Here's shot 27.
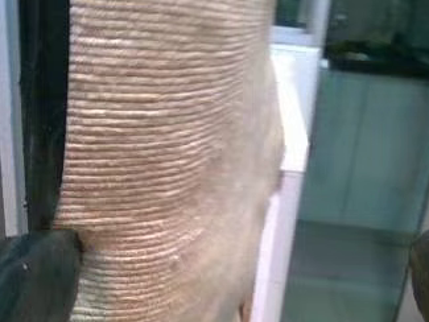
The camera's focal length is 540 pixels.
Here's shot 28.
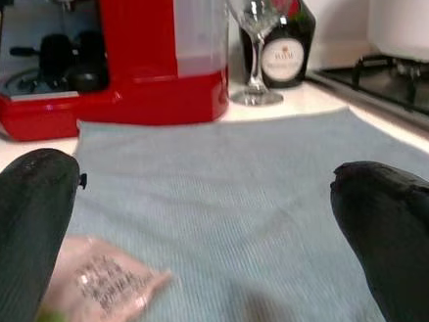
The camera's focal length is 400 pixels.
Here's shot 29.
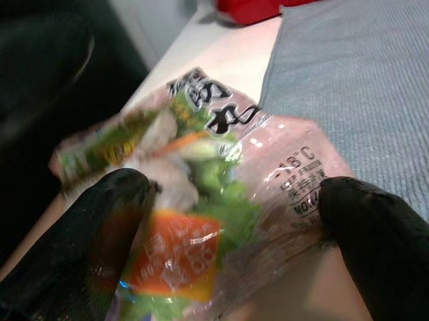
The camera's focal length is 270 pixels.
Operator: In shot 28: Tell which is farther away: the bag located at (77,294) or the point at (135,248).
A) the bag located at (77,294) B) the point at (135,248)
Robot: B) the point at (135,248)
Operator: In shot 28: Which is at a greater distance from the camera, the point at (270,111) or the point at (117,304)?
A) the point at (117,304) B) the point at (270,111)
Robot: B) the point at (270,111)
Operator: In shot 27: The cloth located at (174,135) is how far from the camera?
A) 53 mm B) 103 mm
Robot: B) 103 mm
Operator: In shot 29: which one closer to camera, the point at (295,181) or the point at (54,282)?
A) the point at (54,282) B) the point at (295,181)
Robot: A) the point at (54,282)
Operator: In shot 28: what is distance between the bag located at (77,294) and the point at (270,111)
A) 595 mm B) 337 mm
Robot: B) 337 mm
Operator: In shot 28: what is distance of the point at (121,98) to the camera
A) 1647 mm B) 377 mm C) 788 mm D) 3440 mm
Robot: B) 377 mm
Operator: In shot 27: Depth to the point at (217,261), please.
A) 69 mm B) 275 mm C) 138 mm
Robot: C) 138 mm
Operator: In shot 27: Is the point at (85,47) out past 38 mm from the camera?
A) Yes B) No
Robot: A) Yes
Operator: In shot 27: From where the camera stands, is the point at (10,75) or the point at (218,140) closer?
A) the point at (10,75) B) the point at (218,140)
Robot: A) the point at (10,75)
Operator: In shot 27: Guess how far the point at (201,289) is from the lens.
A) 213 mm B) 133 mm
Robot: B) 133 mm
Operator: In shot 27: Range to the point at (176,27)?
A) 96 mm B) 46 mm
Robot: A) 96 mm
